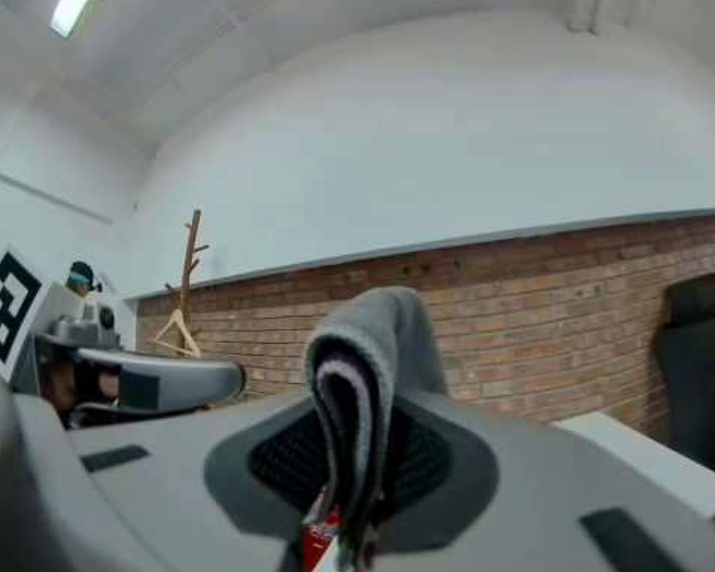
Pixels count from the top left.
the surface at (271,410) range from camera: 75 mm.
camera proximity the cloth at (361,388) vs the surface at (160,371): The cloth at (361,388).
estimated 3D distance, the surface at (270,151) to the surface at (560,245): 1435 mm.
d(the cloth at (361,388), the surface at (398,252)): 749 mm.
closest between the surface at (560,245) and the surface at (270,151): The surface at (560,245).
estimated 3D distance, the surface at (449,256) to the surface at (459,183): 272 mm.
the surface at (271,410) / the surface at (160,371) distance: 76 mm.
